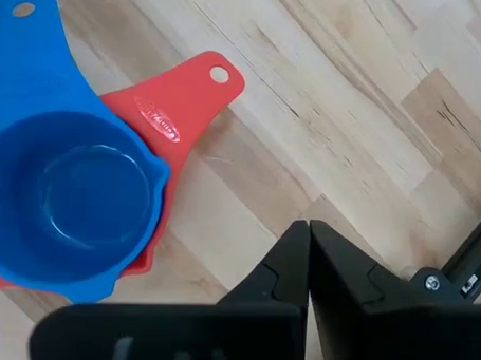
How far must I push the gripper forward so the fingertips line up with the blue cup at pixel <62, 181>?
about 7.8 cm
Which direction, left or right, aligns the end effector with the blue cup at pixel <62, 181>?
left
